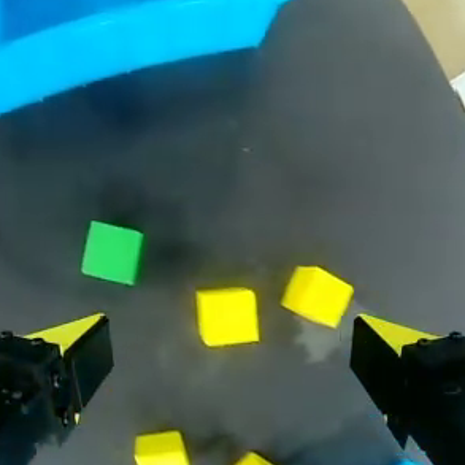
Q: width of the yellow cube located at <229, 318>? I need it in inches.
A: 1.3 in
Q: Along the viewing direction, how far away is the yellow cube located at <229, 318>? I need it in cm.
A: 17.9 cm
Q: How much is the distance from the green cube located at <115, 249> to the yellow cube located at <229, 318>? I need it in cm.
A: 7.3 cm
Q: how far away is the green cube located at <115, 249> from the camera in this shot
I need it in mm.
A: 174 mm
